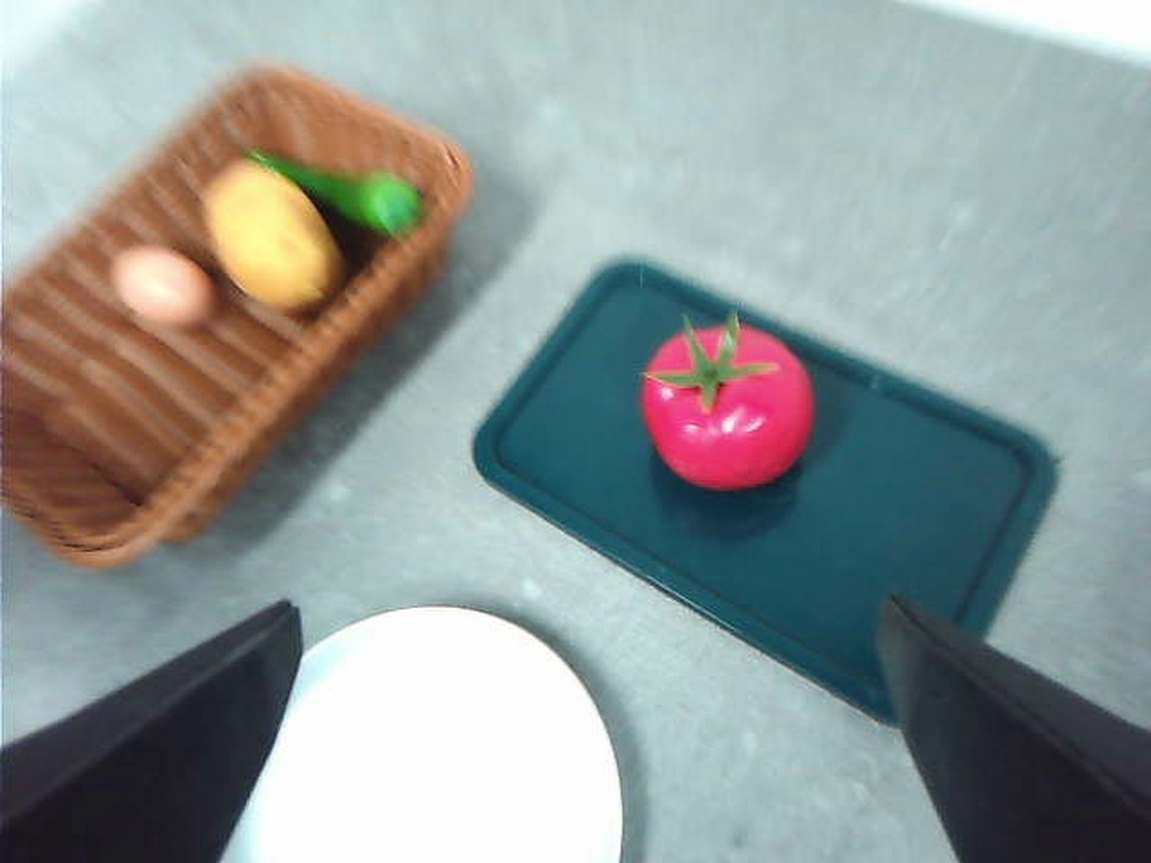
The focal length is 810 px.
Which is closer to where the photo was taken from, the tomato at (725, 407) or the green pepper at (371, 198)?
It looks like the tomato is nearer.
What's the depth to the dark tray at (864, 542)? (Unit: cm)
It's 39.4 centimeters away.
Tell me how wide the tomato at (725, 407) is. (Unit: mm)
Approximately 78 millimeters.
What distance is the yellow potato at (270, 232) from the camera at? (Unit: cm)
Depth: 44.5 centimeters.
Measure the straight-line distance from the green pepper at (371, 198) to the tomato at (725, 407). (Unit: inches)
Estimated: 8.8 inches.
